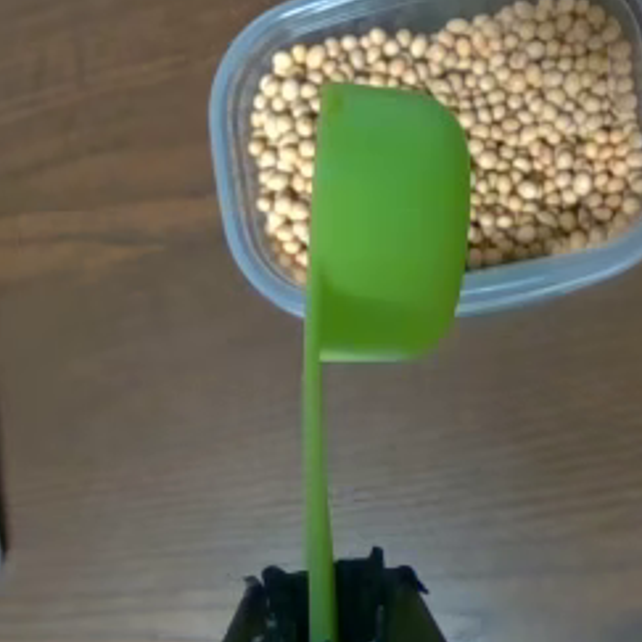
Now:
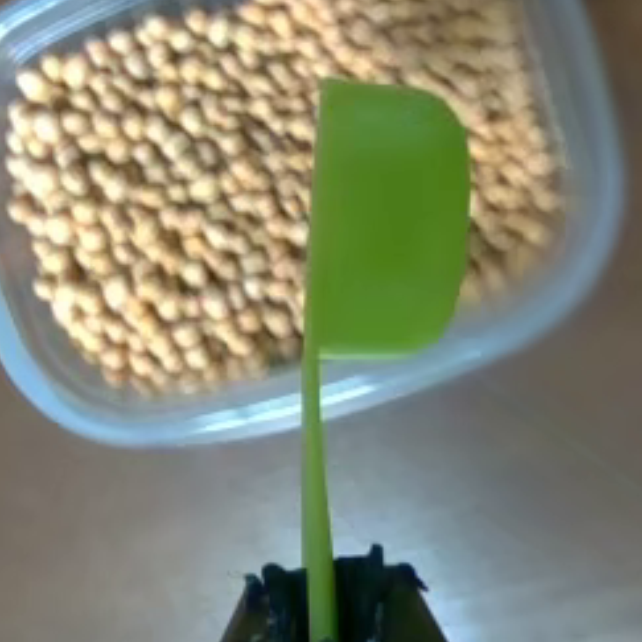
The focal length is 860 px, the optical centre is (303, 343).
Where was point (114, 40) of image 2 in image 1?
[345, 41]
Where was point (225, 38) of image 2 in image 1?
[422, 52]
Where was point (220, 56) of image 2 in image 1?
[416, 63]
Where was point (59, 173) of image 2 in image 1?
[294, 121]
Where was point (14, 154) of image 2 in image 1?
[257, 110]
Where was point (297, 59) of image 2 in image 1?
[468, 74]
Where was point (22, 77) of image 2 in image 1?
[277, 57]
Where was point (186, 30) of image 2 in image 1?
[395, 42]
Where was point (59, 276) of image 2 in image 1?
[278, 193]
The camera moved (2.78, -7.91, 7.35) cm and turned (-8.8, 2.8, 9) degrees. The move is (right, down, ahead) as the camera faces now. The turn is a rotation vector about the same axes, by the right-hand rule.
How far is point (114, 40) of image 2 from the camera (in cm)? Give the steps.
Match in image 1: (345, 41)
Lens distortion: small
Without the rotation = (345, 41) rotated by (8.8, -2.8, -9) degrees = (243, -116)
Disparity in y = -116 − 40 = -156 px
Pixels from centre = -116 − 343 = -459 px
Depth = (focal length × move down − pixels from centre × move ahead) / disparity = (860 × (-7.91) − (-459) × 7.35) / (-156) = (-6802.6 − (-3373.65)) / (-156) = -3428.95 / (-156) = 22.0 cm
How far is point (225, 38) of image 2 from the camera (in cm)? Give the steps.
Match in image 1: (422, 52)
Lens distortion: small
Without the rotation = (422, 52) rotated by (8.8, -2.8, -9) degrees = (326, -116)
Disparity in y = -116 − 38 = -154 px
Pixels from centre = -116 − 343 = -459 px
Depth = (focal length × move down − pixels from centre × move ahead) / disparity = (860 × (-7.91) − (-459) × 7.35) / (-154) = (-6802.6 − (-3373.65)) / (-154) = -3428.95 / (-154) = 22.3 cm
